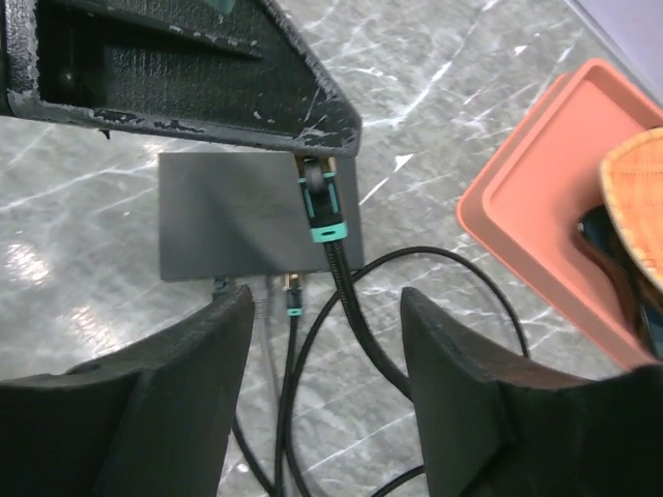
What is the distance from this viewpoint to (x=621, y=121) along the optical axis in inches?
16.86

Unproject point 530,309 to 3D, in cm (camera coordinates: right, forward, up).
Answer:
(18.3, 38.8, -6.0)

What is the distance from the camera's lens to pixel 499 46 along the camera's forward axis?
43.2 cm

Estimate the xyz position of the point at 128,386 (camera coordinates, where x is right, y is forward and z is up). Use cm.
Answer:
(-3.3, 6.3, -2.2)

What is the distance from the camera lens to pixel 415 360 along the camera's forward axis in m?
0.114

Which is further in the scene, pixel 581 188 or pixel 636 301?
pixel 581 188

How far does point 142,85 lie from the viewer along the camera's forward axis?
0.329 feet

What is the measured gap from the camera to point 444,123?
402 mm

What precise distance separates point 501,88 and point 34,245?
1.478 ft

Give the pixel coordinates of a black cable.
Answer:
[363, 322]

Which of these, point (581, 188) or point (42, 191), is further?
point (581, 188)

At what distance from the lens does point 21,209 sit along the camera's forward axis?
12.24 inches

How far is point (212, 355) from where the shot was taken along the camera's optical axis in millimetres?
101

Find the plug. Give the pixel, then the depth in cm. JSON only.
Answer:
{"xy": [319, 202], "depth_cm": 13.2}

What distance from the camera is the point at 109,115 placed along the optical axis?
9.4 cm

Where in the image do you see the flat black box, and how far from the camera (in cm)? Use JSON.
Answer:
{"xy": [228, 218], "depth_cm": 31.7}

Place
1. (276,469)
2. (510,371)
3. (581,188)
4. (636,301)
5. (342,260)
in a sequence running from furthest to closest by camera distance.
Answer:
(581,188), (636,301), (276,469), (342,260), (510,371)

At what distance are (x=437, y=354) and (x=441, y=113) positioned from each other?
0.360 metres

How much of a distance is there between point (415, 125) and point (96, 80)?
33.5cm
